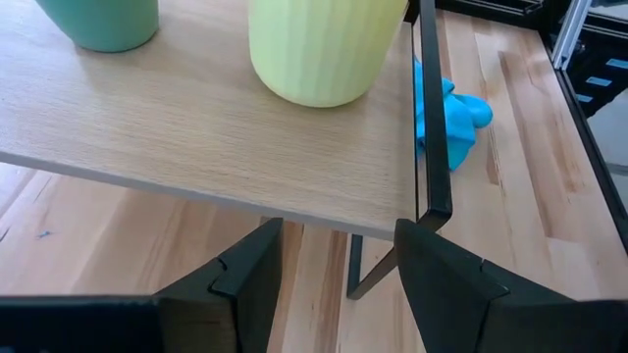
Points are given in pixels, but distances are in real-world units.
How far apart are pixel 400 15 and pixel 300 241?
0.213 m

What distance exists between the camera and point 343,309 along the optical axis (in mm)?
280

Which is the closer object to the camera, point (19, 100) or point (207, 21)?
point (19, 100)

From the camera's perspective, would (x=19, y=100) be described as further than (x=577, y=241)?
No

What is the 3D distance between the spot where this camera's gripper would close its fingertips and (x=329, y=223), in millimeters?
58

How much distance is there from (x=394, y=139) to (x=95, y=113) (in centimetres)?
17.5

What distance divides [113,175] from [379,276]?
169 mm

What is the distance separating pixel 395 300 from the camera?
29.1 cm

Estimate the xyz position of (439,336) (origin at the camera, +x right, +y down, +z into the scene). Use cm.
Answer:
(3.0, 3.9, 7.8)

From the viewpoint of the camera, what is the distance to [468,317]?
6.5 centimetres

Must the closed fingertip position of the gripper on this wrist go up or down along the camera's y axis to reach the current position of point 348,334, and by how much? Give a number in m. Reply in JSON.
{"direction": "down", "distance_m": 0.114}

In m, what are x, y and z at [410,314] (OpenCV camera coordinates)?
(0.086, 0.122, 0.287)

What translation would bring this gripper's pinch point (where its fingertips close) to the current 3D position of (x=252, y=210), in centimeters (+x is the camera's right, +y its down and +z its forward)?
(-4.3, -0.3, 5.7)

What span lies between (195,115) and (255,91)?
0.040 meters

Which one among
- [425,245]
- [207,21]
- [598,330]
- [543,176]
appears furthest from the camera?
[543,176]

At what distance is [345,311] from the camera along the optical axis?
0.280m

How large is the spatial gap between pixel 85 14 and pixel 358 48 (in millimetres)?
152

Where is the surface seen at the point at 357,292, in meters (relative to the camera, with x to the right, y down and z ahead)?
(0.035, 0.095, 0.265)

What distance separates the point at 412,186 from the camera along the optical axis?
0.181 m

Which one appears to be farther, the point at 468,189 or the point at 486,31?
the point at 486,31

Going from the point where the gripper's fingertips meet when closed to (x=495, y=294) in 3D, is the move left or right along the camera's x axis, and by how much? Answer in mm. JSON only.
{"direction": "right", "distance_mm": 24}

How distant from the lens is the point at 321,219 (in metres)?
0.165

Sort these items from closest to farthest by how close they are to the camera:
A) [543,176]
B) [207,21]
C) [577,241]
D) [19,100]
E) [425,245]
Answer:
[425,245] → [19,100] → [207,21] → [577,241] → [543,176]

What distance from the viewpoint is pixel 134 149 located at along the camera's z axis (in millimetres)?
169

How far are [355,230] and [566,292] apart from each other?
0.953 feet

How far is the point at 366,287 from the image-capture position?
0.246 metres

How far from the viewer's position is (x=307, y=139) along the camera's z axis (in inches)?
7.40
